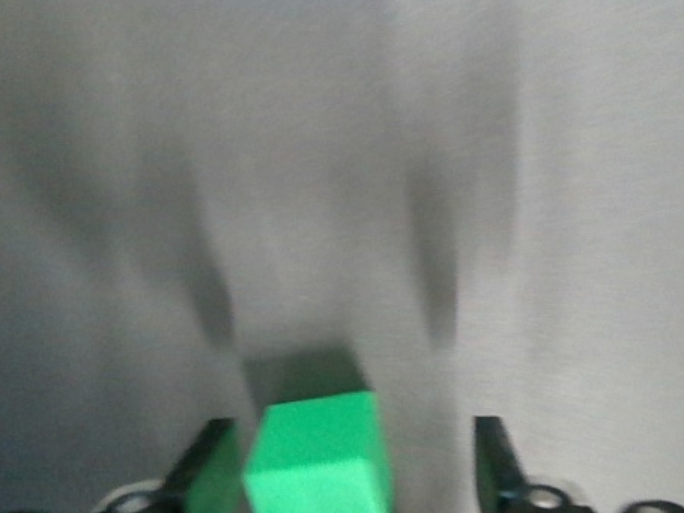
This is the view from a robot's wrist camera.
the spot at (298, 482) depth value: 14 cm
the spot at (167, 227) depth (from camera): 18 cm
nearer the camera, the spot at (366, 403) or the green cube at (314, 483): the green cube at (314, 483)
